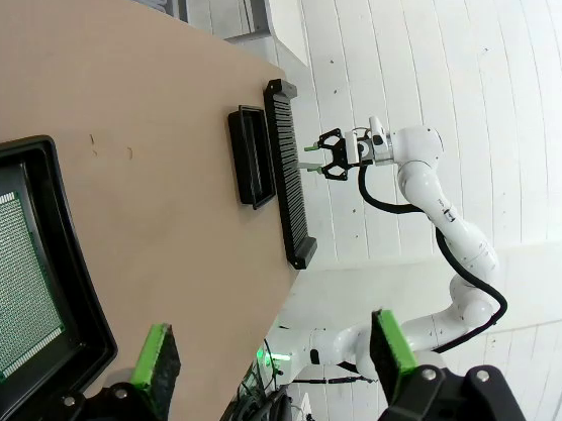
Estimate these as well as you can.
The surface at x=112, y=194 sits 33 centimeters from the camera.
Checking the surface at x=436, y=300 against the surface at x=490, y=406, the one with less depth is the surface at x=490, y=406.
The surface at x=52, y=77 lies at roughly 25 centimeters from the camera.
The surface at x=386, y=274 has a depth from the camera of 207 centimeters.
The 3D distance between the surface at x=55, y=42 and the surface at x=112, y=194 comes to 16 centimeters.
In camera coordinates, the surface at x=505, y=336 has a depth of 198 centimeters.
